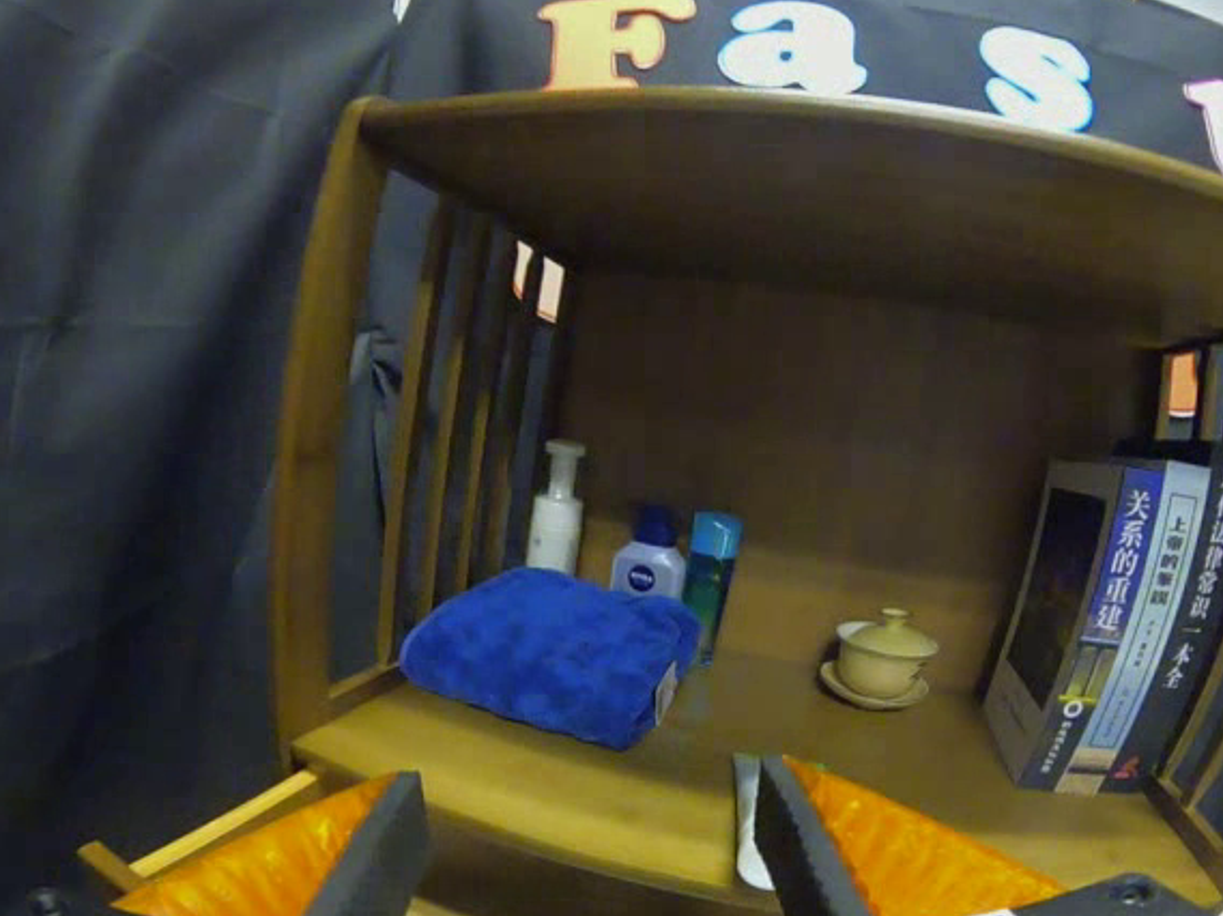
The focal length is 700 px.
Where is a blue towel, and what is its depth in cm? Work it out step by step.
Location: (551, 650)
Endpoints: (430, 615), (660, 678)
Size in the image = √((660 − 430)² + (678 − 615)²) = 238 px
Physical size ≈ 16.7 cm
Depth = focal length × physical size / size in the image = 700 × 16.7 / 238 = 49.1 cm
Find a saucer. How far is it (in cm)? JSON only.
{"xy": [828, 678], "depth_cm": 54.5}
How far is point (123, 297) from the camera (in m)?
0.727
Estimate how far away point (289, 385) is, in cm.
33.7
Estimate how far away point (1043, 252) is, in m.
0.343
